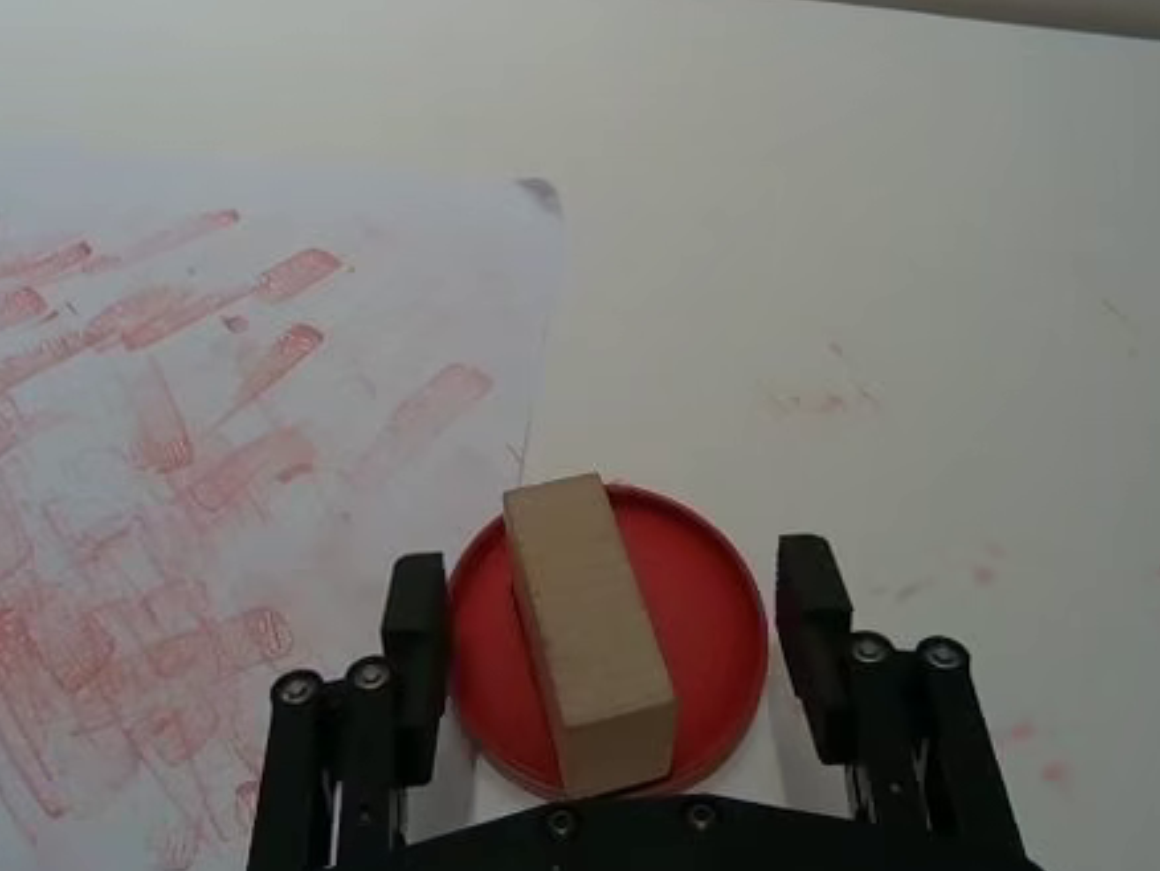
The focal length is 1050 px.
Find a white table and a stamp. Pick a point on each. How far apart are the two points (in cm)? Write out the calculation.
White table: at (1013, 157), depth ≈ 32.4 cm
Stamp: at (589, 628), depth ≈ 16.6 cm
Difference across the image ≈ 16.5 cm
Depth difference = 32.4 - 16.6 = 15.8 cm
Straight-line distance = √(difference across the image² + depth difference²) = √(16.5² + 15.8²) = 22.8 cm
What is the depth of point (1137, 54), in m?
0.370
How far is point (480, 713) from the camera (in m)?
0.187
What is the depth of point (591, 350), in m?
0.260
